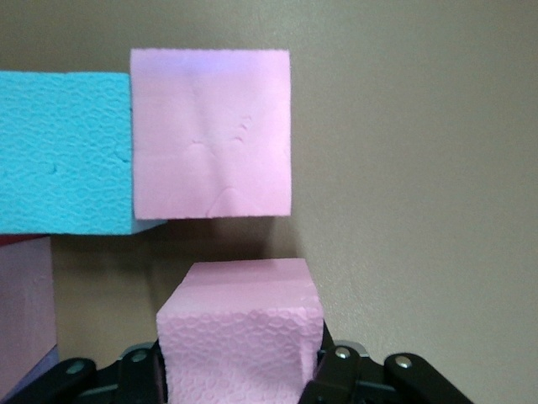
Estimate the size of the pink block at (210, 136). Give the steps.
Actual size: about 6.3 cm
Opposite edges: (210, 50), (210, 216)
Size in pixels = 216 - 50 = 166 px
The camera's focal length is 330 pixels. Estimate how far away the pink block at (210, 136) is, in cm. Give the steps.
Depth = focal length * actual size / size in pixels = 330 * 6.3 / 166 = 12.5 cm
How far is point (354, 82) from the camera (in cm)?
18.8
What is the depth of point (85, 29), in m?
0.18
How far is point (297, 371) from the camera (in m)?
0.11
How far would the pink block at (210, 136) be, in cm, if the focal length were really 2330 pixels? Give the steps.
Depth = focal length * actual size / size in pixels = 2330 * 6.3 / 166 = 88.4 cm
